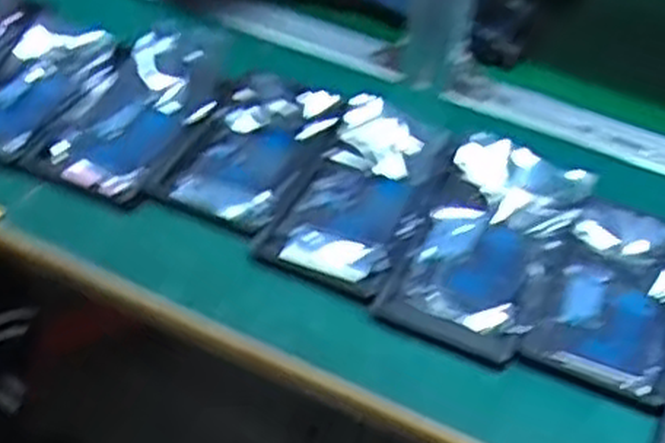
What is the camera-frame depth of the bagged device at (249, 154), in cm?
62.1
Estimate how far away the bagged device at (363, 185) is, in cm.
59.7
